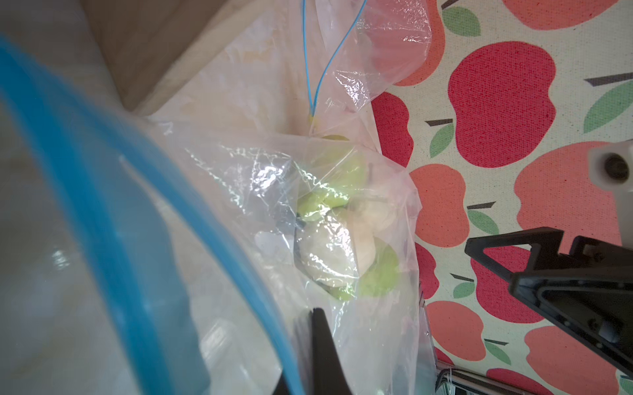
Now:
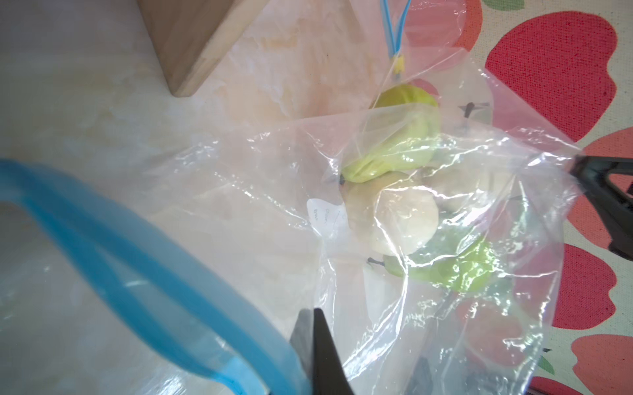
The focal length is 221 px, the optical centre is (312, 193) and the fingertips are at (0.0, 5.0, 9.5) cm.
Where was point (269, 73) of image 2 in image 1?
[242, 88]
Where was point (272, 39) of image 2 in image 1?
[245, 51]
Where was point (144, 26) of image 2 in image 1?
[91, 32]
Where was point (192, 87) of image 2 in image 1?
[153, 106]
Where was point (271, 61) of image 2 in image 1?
[244, 74]
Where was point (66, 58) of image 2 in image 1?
out of view
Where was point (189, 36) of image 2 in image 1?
[149, 53]
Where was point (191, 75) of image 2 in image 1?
[152, 94]
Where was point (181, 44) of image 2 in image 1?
[139, 60]
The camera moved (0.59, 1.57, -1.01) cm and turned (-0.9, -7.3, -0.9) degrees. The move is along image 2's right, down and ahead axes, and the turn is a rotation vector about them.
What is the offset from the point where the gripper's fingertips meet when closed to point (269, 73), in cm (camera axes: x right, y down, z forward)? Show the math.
Match in image 1: (242, 88)
Lens distortion: small, but non-square pixels can throw off triangulation
Depth by eye ≈ 20.9 cm
Right of the camera ≈ -4.0 cm
Down from the camera ≈ -10.6 cm
Offset = (right, down, depth) − fingertips = (-4.0, -10.6, 20.9) − (0.0, 5.0, 9.5) = (-4.0, -15.6, 11.4) cm
Between the fingers? no
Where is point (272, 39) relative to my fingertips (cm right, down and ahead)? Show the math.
Match in image 1: (245, 51)
Lens distortion: small, but non-square pixels can throw off triangulation
Depth by eye ≈ 21.3 cm
Right of the camera ≈ -3.8 cm
Down from the camera ≈ -13.9 cm
Offset = (right, down, depth) − fingertips = (-3.8, -13.9, 21.3) − (0.0, 5.0, 9.5) = (-3.8, -18.9, 11.8) cm
Between the fingers? no
